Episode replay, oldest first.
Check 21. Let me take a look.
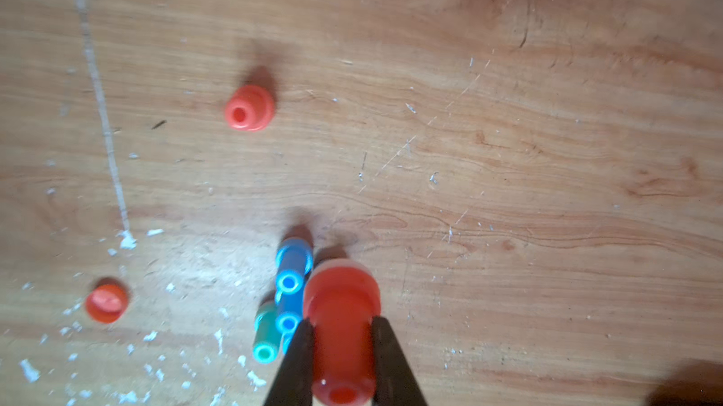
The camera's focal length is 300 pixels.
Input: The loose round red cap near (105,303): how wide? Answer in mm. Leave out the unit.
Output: 31
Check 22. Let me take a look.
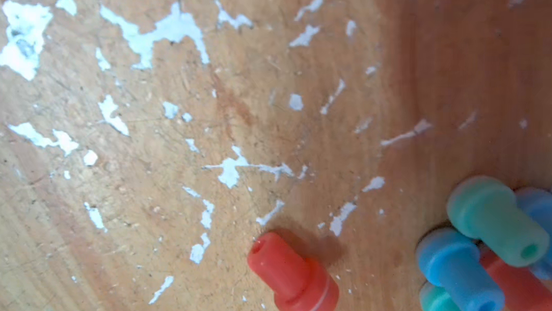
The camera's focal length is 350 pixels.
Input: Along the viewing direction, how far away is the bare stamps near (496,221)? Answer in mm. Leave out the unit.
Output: 139
